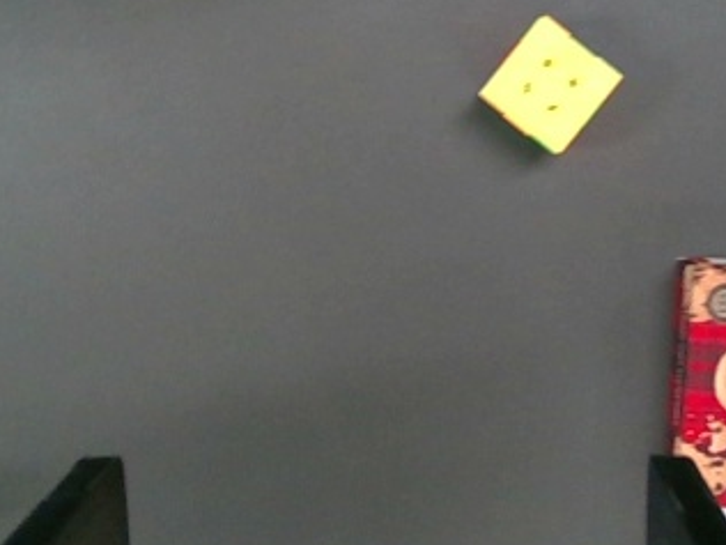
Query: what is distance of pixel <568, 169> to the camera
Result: approximately 21.2 inches
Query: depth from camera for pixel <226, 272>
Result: approximately 22.5 inches
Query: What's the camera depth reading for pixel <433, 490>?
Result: approximately 23.3 inches
